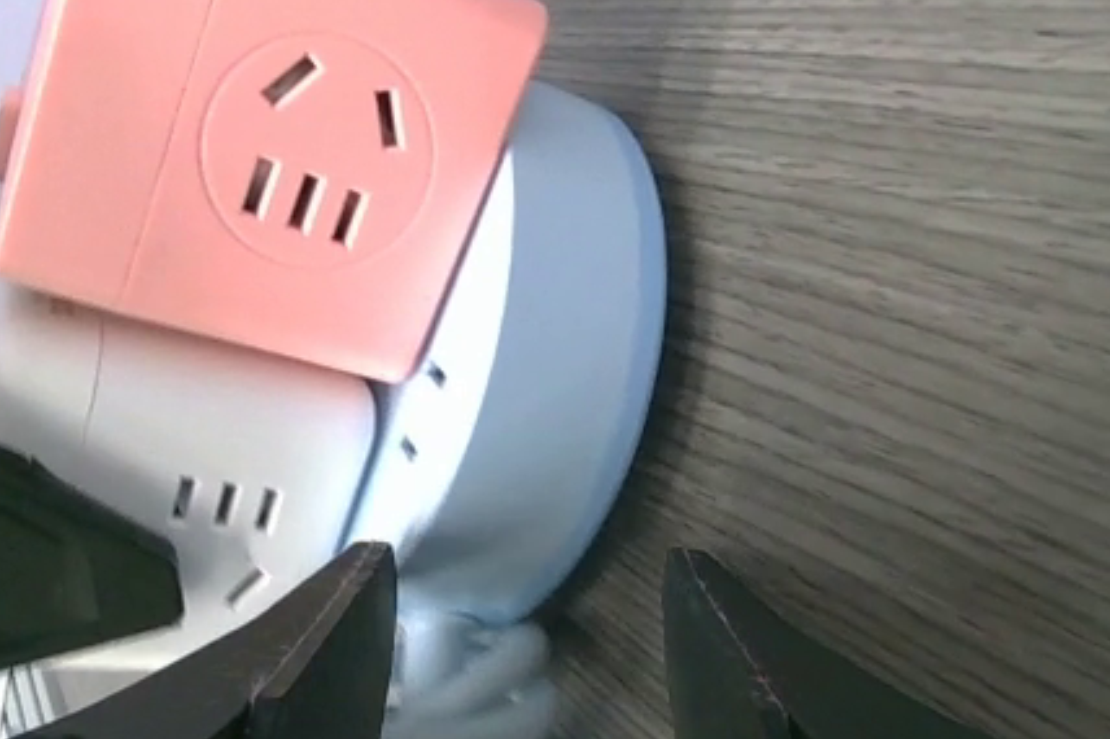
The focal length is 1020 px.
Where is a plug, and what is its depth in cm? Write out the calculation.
Position in the image: (247, 143)
Endpoints: (39, 34), (486, 183)
Apparent span = sqrt((486 - 39)**2 + (183 - 34)**2) = 471 px
Real span ~ 5.7 cm
Distance from the camera = focal length * real span / apparent span = 1020 * 5.7 / 471 = 12.3 cm
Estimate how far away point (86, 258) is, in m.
0.125
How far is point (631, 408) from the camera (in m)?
0.154
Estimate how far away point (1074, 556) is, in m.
0.109
